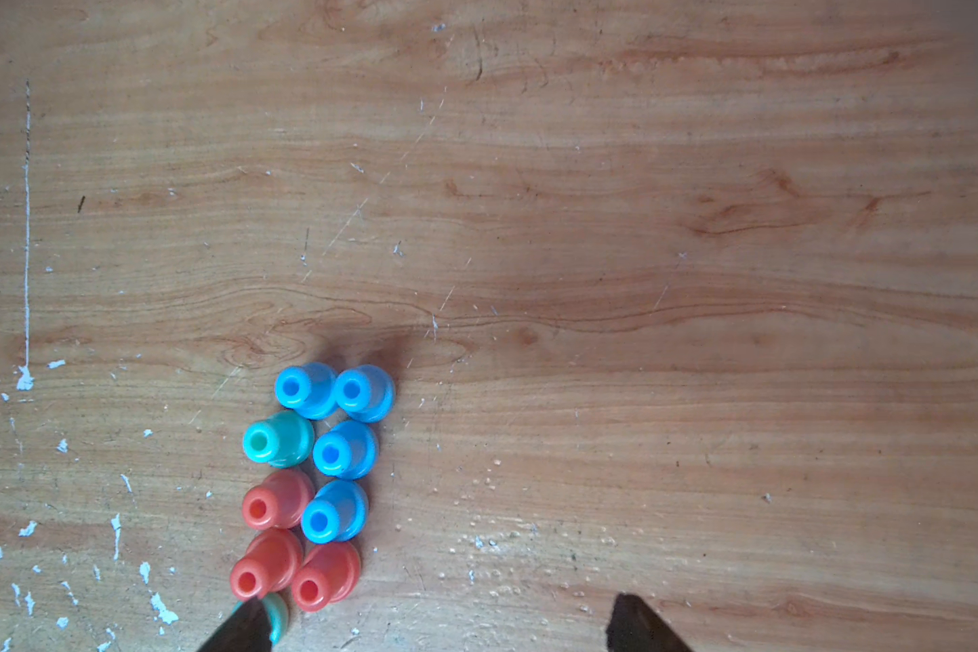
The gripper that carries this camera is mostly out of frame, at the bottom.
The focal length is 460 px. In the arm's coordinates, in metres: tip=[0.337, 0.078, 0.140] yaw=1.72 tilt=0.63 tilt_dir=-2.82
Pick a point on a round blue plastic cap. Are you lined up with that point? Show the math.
Round blue plastic cap: at (302, 386)
Spot straight below the gripper: (476, 521)
Offset right in the picture ≈ -0.074 m
Offset up in the picture ≈ 0.057 m
Picture right, in the arm's axes = (cos(yaw), sin(yaw)) = (cos(1.72), sin(1.72)) = (-0.149, 0.989)
Picture up, in the arm's axes = (-sin(yaw), cos(yaw)) = (-0.989, -0.149)
Move = offset right * picture right + offset up * picture up = -0.074 * (-0.149, 0.989) + 0.057 * (-0.989, -0.149) = (-0.045, -0.082) m
New position = tip + move = (0.337, 0.078) + (-0.045, -0.082) = (0.292, -0.004) m
Distance to move = sqrt((-0.045)^2 + (-0.082)^2) = 0.094 m
Lined up (within 0.02 m)? 0.094 >= 0.02, so no
